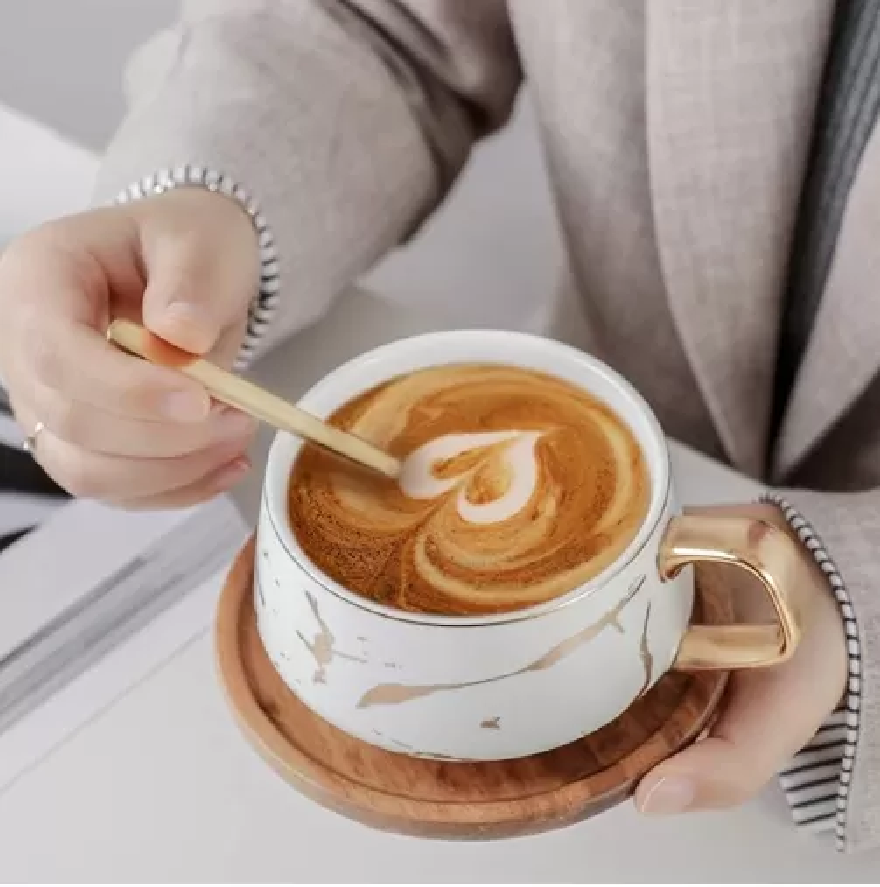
### How distant is the striped shirt cuff at column 837, row 732 from the gold spoon at column 251, row 398? In inches, please.
7 inches.

### please estimate depth for the round wood coaster at column 441, row 781
In inches, please.
17 inches.

### Length of the straight line joining the round wood coaster at column 441, row 781 and the white ceramic mug at column 522, row 646? In inches, please.
2 inches.

### From where this photo was taken, how far away is the striped shirt cuff at column 837, row 732? In inches, please.
19 inches.

### What's the distance to the gold spoon at column 251, row 398 from the camera position? In inches, please.
17 inches.

